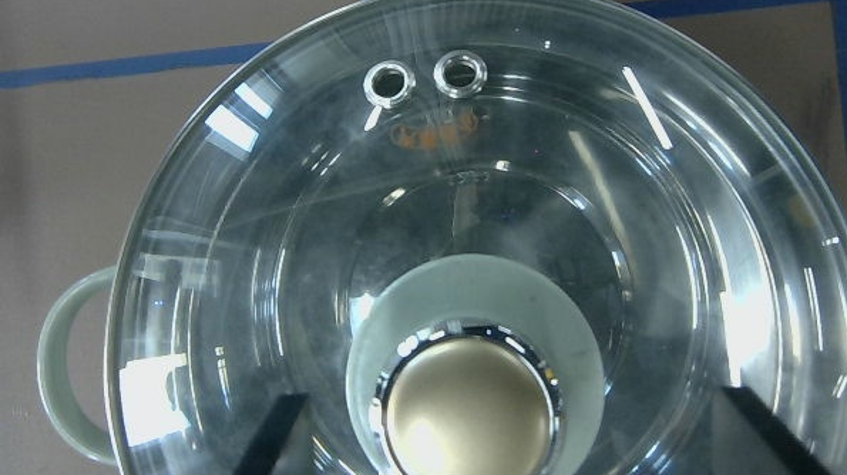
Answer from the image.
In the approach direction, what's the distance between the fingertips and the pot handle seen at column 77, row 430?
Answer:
That'd be 0.065 m.
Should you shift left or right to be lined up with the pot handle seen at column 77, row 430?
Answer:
Hmm, left.
